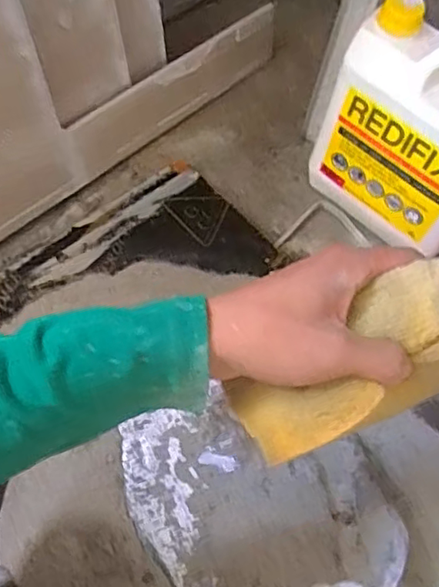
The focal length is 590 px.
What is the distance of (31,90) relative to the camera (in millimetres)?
681

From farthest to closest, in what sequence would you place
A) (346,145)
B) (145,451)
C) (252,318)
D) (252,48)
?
(252,48) > (346,145) > (145,451) > (252,318)

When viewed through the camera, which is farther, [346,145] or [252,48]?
[252,48]

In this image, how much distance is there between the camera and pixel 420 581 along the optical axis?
0.584m

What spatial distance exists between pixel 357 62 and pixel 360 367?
464mm

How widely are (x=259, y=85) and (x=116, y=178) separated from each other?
0.276 meters

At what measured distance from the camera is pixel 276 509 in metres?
0.612

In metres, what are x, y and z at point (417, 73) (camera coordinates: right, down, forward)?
(0.202, -0.223, 0.636)

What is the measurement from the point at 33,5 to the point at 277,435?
52.4 centimetres

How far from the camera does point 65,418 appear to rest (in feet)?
0.981

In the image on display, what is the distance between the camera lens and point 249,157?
87.8cm

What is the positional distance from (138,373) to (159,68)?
62.5 centimetres

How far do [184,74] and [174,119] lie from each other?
0.203 feet

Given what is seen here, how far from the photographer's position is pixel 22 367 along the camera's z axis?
0.285 m

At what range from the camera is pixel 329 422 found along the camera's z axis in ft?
1.001

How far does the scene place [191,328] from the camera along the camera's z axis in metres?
0.293

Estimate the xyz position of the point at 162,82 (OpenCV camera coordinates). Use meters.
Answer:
(-0.077, -0.280, 0.817)

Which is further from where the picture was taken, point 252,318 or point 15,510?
point 15,510

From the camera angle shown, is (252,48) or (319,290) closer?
(319,290)

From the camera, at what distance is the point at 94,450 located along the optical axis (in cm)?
61.0

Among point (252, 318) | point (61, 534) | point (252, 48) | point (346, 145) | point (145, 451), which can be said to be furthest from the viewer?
point (252, 48)

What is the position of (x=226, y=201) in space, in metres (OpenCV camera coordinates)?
(0.008, -0.123, 0.819)

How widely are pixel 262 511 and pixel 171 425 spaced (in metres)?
0.135
